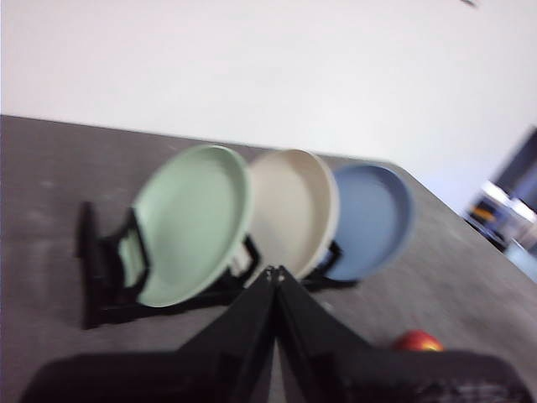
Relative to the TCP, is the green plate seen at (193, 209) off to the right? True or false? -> False
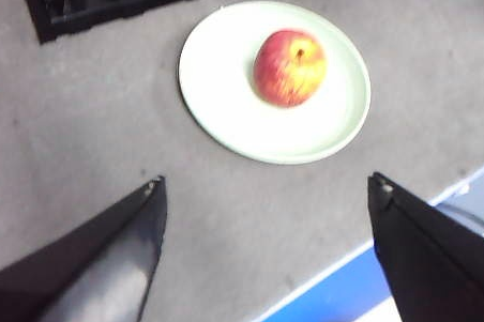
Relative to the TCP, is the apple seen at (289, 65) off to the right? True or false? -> True
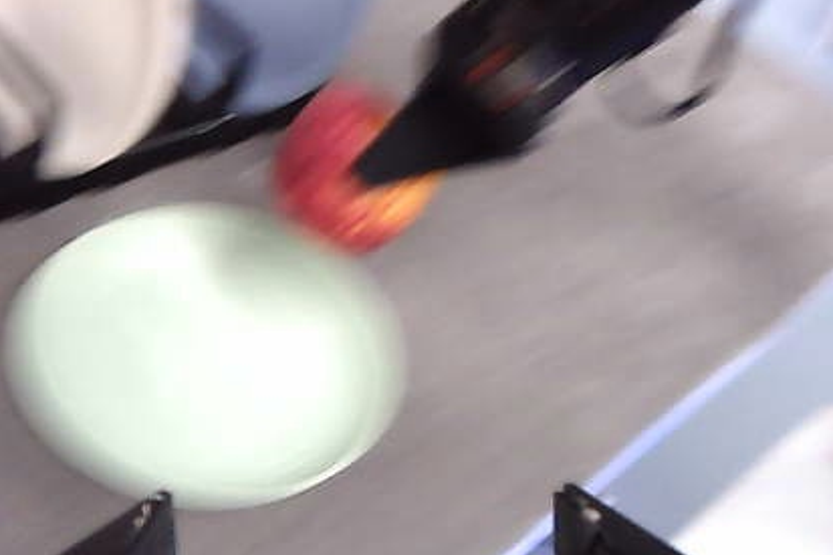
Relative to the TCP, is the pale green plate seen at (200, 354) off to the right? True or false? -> False
